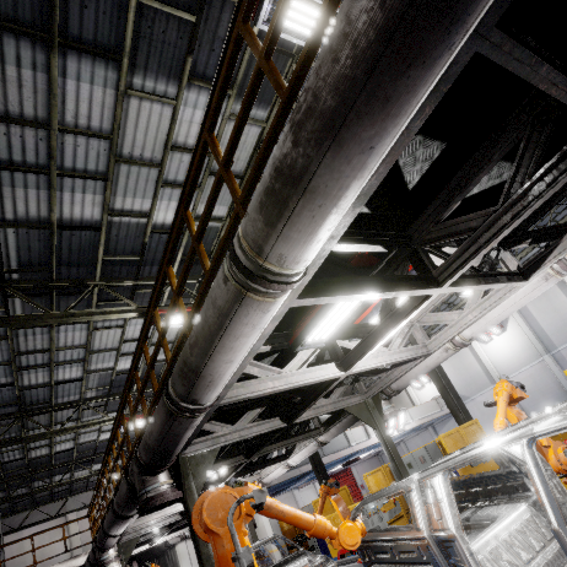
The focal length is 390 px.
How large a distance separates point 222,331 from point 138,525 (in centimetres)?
984

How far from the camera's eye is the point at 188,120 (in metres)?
8.16

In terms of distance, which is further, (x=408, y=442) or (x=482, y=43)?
(x=408, y=442)

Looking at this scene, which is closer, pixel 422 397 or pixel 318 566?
pixel 318 566

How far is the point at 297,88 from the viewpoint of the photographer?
2850 mm

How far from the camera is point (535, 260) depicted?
509 centimetres

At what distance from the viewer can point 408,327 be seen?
22.2 ft

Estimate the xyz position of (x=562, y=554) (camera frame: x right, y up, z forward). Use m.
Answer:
(2.87, -2.79, 3.54)

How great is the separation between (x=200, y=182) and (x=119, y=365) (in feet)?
28.2

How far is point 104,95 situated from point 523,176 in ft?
22.2

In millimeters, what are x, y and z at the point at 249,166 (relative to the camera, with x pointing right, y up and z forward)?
(-716, 2610, 9348)

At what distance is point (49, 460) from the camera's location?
783 inches

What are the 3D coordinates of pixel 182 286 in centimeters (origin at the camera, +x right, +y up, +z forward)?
(-123, -7, 504)

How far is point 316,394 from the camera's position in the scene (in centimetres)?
612

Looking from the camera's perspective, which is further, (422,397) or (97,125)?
(422,397)

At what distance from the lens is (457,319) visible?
6096mm

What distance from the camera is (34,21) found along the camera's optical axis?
622cm

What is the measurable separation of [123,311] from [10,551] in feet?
76.1

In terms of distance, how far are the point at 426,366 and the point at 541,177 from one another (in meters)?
4.35

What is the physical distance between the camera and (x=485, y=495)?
458 cm

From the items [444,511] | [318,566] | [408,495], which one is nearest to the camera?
[444,511]

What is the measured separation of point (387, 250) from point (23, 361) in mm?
12457

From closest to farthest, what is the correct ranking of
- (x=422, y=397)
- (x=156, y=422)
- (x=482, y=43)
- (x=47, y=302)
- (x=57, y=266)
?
1. (x=482, y=43)
2. (x=156, y=422)
3. (x=57, y=266)
4. (x=47, y=302)
5. (x=422, y=397)
